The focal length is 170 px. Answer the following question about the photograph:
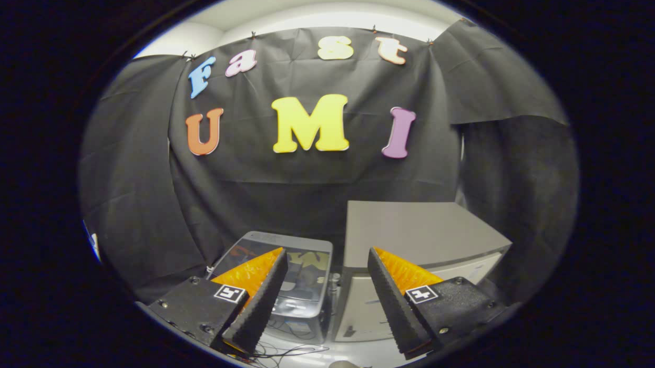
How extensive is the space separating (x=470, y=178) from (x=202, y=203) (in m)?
1.60

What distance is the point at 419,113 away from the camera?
71.0 centimetres

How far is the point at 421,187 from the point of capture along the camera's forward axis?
2.618 ft

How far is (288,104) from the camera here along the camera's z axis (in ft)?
2.38

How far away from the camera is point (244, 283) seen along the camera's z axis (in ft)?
0.26

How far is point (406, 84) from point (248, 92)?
0.84 metres

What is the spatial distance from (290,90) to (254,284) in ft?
2.88

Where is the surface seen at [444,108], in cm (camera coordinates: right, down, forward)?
(61.6, -45.7, 64.1)

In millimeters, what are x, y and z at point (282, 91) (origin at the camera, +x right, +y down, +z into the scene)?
(-227, -530, 705)

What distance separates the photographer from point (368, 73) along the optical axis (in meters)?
0.66

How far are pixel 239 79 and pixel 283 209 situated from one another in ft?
2.96

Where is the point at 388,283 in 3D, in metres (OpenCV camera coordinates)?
(0.038, 0.072, 0.084)

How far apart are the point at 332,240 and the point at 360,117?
0.77 meters

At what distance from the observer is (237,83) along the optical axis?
2.239 ft

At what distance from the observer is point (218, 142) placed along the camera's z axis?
78.3 centimetres

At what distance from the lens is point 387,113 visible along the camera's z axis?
2.387ft

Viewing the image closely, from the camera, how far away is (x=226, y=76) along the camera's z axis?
0.66 m

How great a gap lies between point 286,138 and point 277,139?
0.05 metres
